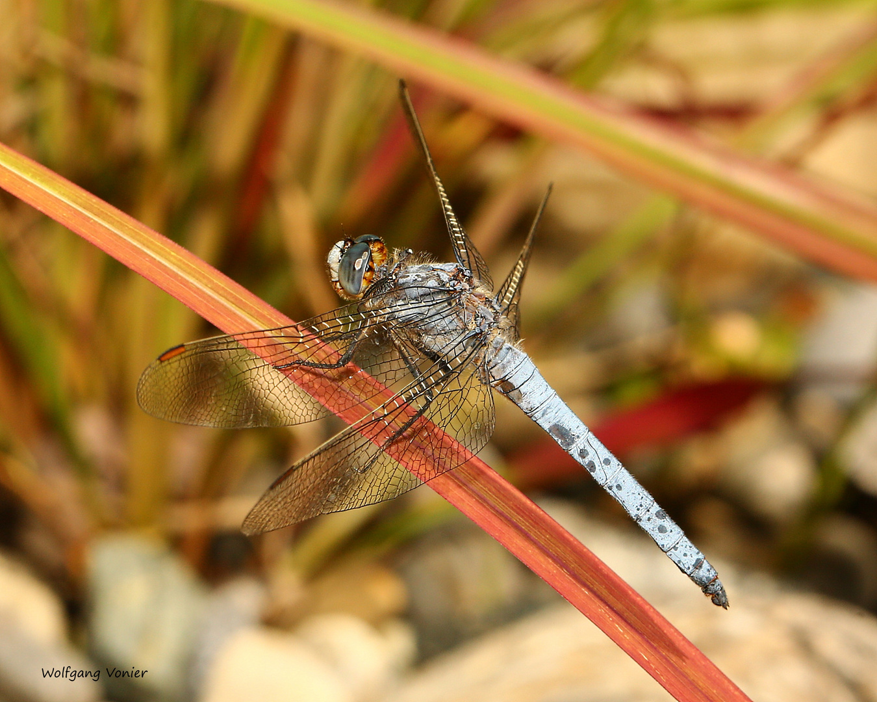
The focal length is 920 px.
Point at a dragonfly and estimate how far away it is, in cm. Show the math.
Location: (395, 384)
Edge pixels: (163, 353), (716, 573)
Apparent span = √((716 - 163)² + (573 - 353)²) = 595 px
True span ≈ 4.9 cm
Distance from the camera = focal length · true span / apparent span = 920 · 4.9 / 595 = 7.6 cm
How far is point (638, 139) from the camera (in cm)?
6.3
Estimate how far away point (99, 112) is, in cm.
10.7
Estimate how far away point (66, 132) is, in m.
0.103
